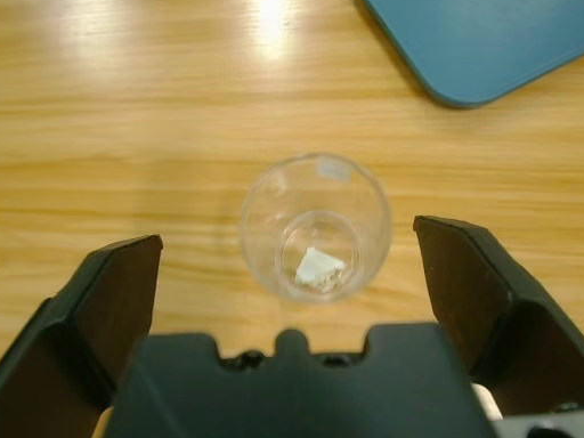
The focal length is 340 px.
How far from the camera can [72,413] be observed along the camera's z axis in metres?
0.070

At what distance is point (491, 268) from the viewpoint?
0.080 m

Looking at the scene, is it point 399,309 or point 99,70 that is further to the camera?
point 99,70

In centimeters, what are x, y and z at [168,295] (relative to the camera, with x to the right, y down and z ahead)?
(-9.1, 5.6, 24.1)

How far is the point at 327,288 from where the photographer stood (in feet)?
0.732

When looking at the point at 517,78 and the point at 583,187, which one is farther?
the point at 517,78

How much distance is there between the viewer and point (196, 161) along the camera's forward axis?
0.271 metres

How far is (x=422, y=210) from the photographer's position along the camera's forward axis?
0.237 meters

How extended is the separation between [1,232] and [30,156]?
0.223ft

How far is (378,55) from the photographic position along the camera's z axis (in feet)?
0.912

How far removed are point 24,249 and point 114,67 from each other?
0.171m

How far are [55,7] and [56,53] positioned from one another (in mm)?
55

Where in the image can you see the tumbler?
[315, 242]

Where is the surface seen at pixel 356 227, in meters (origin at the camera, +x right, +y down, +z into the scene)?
(0.045, 0.006, 0.237)

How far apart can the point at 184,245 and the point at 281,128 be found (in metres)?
0.116

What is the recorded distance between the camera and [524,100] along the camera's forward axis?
0.253 meters

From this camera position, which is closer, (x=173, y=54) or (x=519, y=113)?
(x=519, y=113)

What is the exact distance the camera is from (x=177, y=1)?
0.320m
